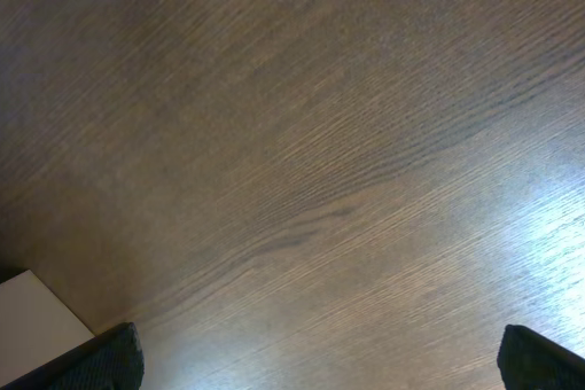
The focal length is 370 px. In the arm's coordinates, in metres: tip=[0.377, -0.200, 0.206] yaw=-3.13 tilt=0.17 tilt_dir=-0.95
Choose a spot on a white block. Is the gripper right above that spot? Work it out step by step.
White block: pixel (12, 327)
Where the gripper would land: (351, 173)
Error right in the image: about -0.286 m
Error up in the image: about -0.131 m
Image right, in the arm's axes = (cos(yaw), sin(yaw)) = (cos(-3.13), sin(-3.13)) = (-1.000, -0.012)
Image up, in the arm's axes = (-sin(yaw), cos(yaw)) = (0.012, -1.000)
Move = error right * image right + error up * image up = -0.286 * (-1.000, -0.012) + (-0.131) * (0.012, -1.000) = (0.284, 0.134) m
New position = tip + move = (0.377, -0.200) + (0.284, 0.134) = (0.661, -0.066) m
Length of the move = sqrt(0.284^2 + 0.134^2) = 0.314 m
Lined up (within 0.02 m)? 0.314 >= 0.02, so no
